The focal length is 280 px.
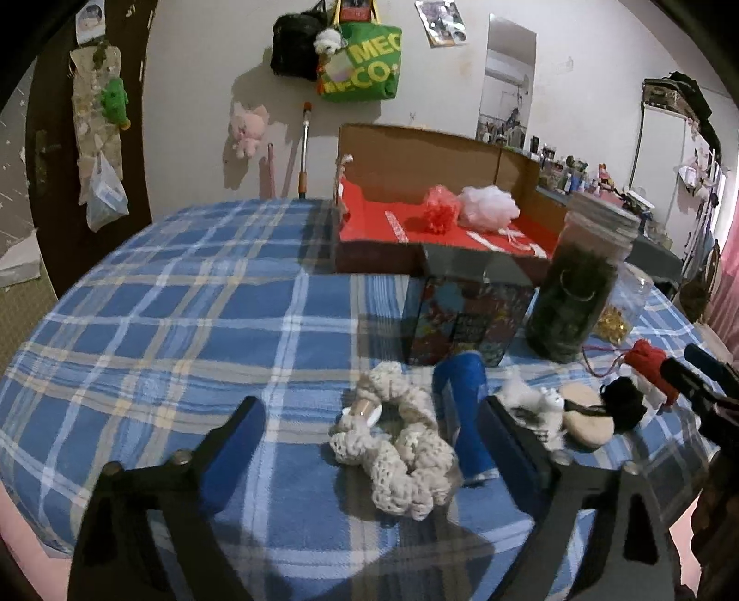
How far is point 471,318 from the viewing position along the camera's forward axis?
157 millimetres

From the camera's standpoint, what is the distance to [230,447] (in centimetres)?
7.6

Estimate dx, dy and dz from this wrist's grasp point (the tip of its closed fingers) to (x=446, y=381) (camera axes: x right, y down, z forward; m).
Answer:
(0.044, 0.000, 0.025)

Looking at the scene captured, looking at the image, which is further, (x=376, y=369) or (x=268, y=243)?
(x=268, y=243)

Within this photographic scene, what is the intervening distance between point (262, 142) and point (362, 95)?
526 millimetres

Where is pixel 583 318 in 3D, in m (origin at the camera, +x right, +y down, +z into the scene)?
(0.156, -0.001, 0.164)

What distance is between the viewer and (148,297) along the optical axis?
0.205 m

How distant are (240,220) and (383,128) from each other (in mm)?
266

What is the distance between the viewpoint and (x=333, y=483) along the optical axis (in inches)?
4.46

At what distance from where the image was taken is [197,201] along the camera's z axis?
1218mm

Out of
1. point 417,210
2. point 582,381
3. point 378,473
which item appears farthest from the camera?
point 417,210

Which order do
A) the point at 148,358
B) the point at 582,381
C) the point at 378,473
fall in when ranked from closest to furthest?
1. the point at 378,473
2. the point at 148,358
3. the point at 582,381

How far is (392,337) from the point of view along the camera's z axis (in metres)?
0.196

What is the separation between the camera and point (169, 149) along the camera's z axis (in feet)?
3.283

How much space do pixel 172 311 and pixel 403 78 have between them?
54.16 inches

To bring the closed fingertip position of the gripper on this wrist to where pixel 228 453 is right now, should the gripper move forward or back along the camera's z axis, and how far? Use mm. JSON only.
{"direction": "back", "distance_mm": 56}

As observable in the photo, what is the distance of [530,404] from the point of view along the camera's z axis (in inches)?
5.62

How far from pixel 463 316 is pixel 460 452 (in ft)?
0.245

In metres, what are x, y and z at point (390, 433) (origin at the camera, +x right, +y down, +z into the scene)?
(0.010, 0.058, 0.138)

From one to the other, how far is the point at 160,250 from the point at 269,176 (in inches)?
43.15

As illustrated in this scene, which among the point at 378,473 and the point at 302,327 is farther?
the point at 302,327

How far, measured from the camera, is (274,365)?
165mm

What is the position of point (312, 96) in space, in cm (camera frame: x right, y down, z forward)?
(-26.3, -102.1, 97.3)

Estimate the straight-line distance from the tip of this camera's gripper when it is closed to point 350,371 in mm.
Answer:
39

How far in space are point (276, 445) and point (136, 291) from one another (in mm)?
223

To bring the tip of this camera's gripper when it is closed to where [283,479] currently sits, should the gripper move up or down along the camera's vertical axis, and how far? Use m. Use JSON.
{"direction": "down", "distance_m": 0.038}

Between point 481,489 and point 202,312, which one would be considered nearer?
point 481,489
